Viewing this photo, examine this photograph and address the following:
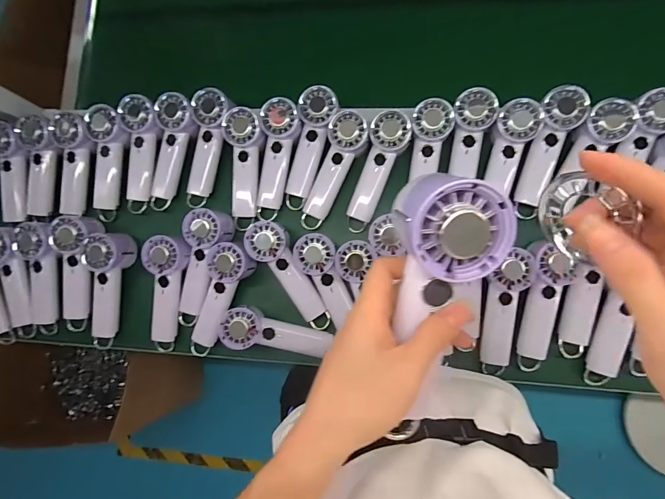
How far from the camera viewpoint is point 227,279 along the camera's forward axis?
0.606 meters

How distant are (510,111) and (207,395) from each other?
57.41 inches

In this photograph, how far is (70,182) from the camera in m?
0.697

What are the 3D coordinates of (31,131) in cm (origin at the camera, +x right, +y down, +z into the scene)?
(-53.4, -20.9, 67.5)

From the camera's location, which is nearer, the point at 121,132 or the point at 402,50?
the point at 121,132

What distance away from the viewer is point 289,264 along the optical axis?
0.607 metres

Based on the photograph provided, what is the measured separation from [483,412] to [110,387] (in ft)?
4.000

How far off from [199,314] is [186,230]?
0.143 m

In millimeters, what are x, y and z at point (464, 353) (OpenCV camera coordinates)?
(201, 159, 579)

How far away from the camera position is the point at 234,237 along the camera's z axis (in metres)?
0.657

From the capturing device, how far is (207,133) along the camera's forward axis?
64.5cm

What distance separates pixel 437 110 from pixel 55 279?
0.701 m

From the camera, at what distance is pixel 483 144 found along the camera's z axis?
2.025ft

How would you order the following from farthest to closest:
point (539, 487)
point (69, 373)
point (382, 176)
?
1. point (69, 373)
2. point (382, 176)
3. point (539, 487)

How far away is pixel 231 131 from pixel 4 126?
0.418 metres

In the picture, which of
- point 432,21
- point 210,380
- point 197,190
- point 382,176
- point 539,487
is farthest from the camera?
point 210,380

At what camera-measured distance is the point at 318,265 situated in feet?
1.922

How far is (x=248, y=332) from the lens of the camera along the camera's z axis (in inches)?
23.18

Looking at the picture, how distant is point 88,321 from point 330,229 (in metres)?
0.450

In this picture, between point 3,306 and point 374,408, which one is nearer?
point 374,408

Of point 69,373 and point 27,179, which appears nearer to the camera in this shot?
point 27,179

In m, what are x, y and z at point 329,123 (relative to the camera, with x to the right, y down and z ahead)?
(-0.004, -0.201, 0.608)

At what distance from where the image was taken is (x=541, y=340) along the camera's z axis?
563mm
